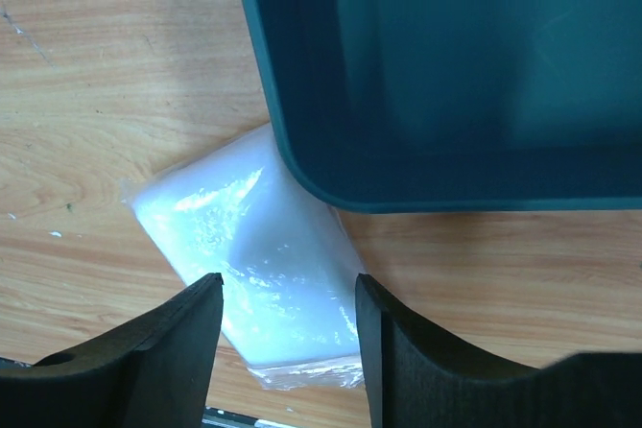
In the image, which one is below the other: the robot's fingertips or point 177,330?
Point 177,330.
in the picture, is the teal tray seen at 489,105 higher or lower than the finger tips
Higher.
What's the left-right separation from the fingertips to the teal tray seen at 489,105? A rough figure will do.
2 inches right.
